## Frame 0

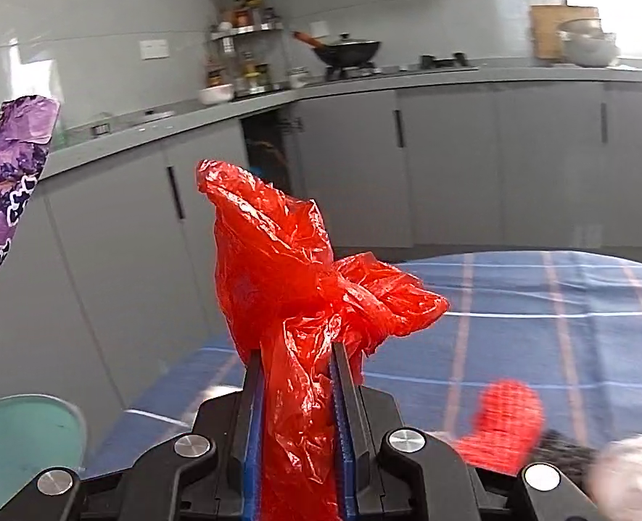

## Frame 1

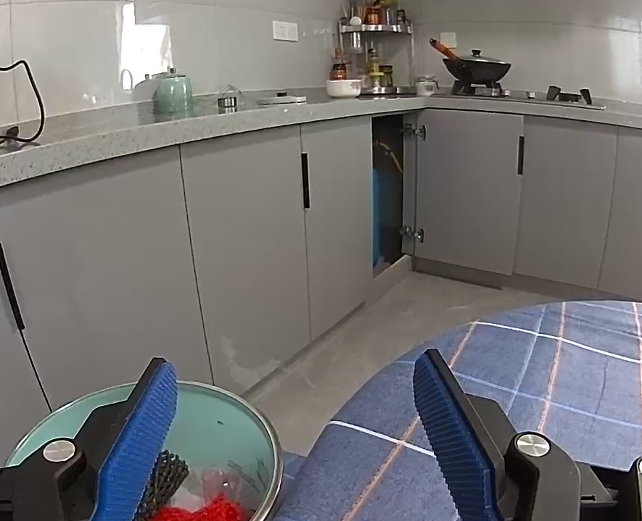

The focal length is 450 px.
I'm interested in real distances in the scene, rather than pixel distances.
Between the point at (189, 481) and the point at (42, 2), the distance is 1.3 metres.
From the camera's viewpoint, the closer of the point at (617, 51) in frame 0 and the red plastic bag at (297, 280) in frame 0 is the red plastic bag at (297, 280) in frame 0.
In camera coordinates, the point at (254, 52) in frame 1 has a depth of 1.7 metres.
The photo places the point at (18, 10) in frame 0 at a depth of 1.1 metres.
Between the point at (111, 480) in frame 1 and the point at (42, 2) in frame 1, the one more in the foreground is the point at (111, 480) in frame 1.
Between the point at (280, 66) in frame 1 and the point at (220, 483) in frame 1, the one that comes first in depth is the point at (220, 483) in frame 1.
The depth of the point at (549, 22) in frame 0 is 1.7 metres.
